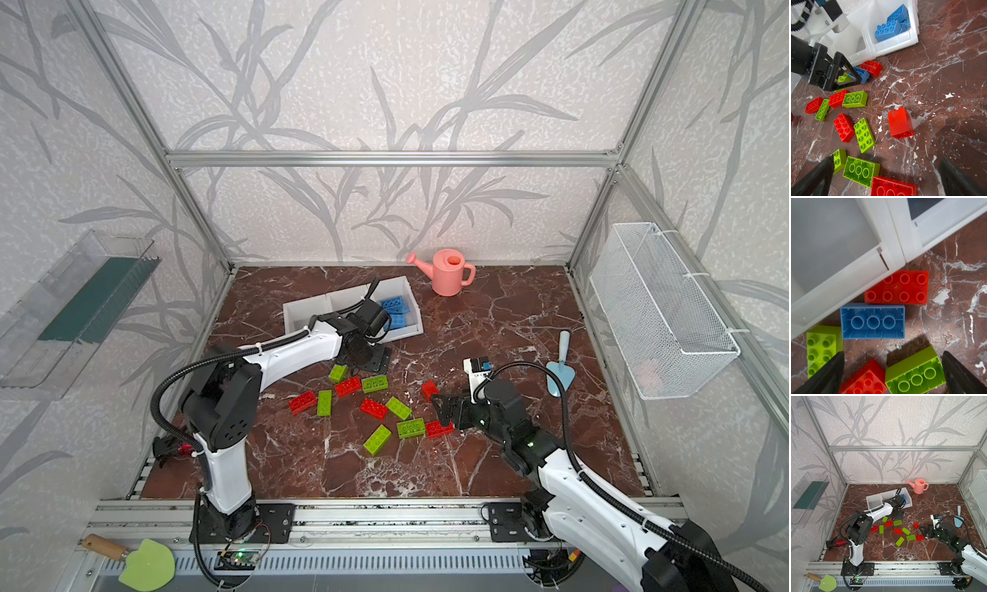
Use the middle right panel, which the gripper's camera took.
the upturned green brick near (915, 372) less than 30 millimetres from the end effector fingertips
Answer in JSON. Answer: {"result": false}
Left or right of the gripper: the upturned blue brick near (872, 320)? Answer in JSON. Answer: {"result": "left"}
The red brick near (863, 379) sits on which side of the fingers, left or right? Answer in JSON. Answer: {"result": "left"}
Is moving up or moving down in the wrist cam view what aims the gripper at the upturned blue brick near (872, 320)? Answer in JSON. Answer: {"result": "up"}
